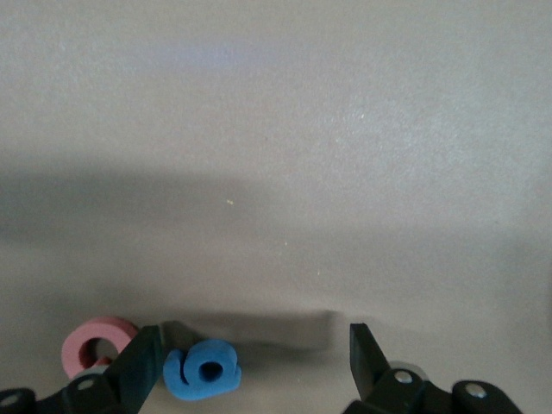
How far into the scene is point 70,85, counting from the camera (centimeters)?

13.9 cm

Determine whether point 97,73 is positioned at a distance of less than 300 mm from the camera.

yes

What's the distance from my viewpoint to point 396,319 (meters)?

0.164 m

